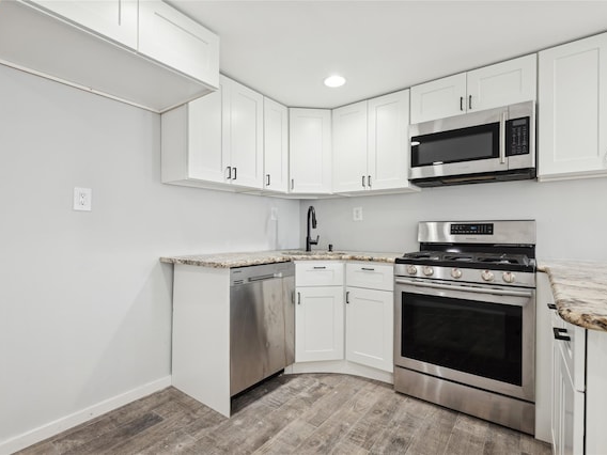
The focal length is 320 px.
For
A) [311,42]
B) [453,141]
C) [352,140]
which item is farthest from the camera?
[352,140]

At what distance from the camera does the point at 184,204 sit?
2445 mm

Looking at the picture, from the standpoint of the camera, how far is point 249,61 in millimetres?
2188

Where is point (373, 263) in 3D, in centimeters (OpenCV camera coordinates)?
(52, 27, 243)

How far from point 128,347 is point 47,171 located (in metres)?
1.18

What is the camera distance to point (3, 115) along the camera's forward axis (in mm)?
1583

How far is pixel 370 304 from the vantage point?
8.01 feet

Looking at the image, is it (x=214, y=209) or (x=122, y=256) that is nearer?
(x=122, y=256)

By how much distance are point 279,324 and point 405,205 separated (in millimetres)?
1509

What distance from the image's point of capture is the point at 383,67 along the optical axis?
2.28m

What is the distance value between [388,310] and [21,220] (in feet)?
7.46

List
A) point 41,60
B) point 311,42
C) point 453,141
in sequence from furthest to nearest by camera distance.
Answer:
point 453,141 → point 311,42 → point 41,60

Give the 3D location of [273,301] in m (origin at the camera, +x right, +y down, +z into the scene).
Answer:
(-0.22, 0.53, 2.29)

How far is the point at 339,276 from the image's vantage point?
2.56 m

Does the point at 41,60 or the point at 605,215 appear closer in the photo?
the point at 41,60

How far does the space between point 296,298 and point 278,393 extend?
665mm

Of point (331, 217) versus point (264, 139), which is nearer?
point (264, 139)

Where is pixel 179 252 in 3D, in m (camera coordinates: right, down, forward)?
(-0.94, 0.19, 2.41)

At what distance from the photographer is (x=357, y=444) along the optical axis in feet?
5.63

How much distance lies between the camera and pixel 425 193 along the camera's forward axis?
280 cm

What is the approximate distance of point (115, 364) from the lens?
2.03m

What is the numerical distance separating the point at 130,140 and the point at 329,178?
164 cm

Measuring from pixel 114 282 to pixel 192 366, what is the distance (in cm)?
76
